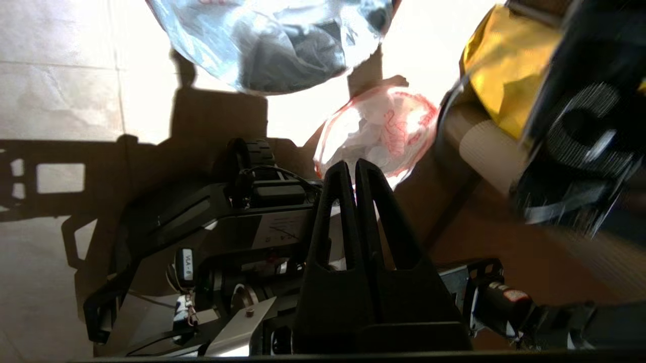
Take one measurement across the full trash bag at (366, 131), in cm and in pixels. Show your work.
Physical span: about 25.0 cm
Endpoints: (323, 125), (432, 141)
Span in the image = sqrt((432 - 323)^2 + (141 - 125)^2) = 110 px
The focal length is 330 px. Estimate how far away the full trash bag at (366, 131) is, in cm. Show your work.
Distance from the camera = focal length * physical span / span in the image = 330 * 25.0 / 110 = 75.0 cm
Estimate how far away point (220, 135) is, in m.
0.68
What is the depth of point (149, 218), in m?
0.56
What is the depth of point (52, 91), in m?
0.51
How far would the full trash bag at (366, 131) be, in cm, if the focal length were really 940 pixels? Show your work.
Distance from the camera = focal length * physical span / span in the image = 940 * 25.0 / 110 = 213.6 cm
